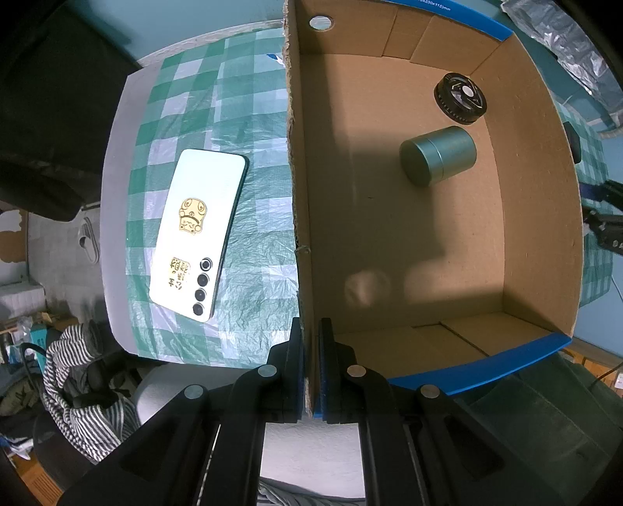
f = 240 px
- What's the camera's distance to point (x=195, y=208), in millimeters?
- Its depth is about 199 millimetres.
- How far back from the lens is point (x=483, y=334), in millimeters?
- Around 162 millimetres.
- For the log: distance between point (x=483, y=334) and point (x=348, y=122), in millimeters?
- They're about 227 millimetres apart.
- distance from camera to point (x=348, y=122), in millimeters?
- Estimated at 193 millimetres.
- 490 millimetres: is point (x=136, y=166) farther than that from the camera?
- No
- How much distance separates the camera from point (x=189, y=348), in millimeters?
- That's 214 millimetres.
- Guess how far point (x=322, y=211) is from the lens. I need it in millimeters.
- Maybe 200 millimetres.
